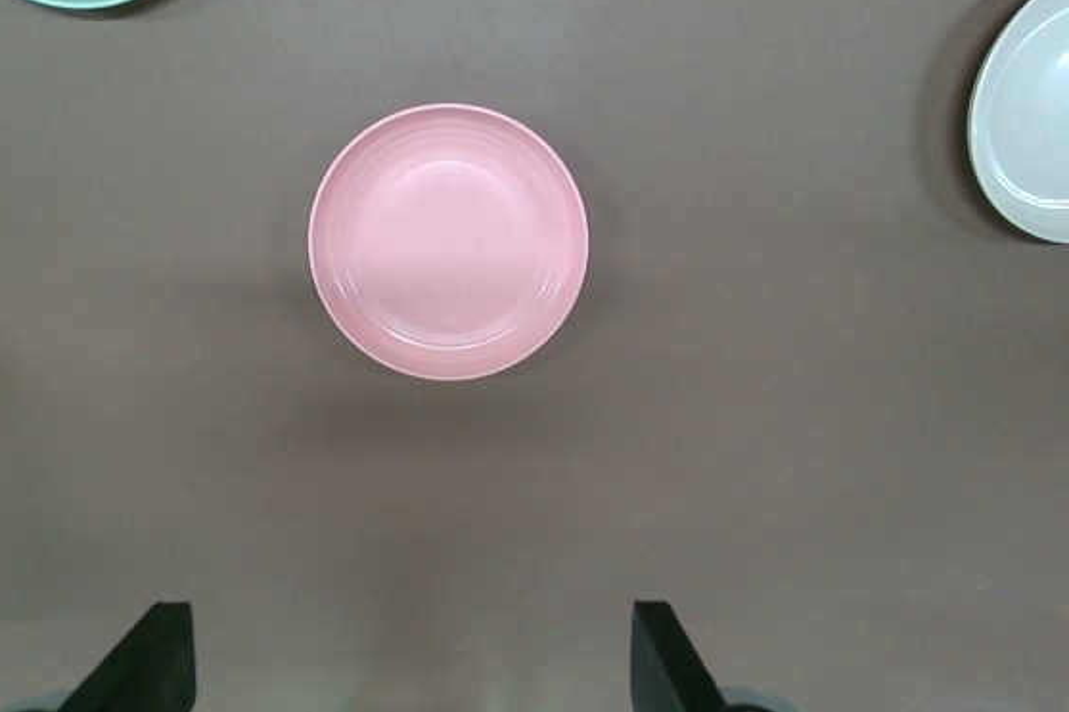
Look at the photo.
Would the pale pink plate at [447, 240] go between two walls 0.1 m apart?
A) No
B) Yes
A
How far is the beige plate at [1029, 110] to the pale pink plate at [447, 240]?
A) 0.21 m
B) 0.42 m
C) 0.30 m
B
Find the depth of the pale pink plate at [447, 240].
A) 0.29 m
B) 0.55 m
B
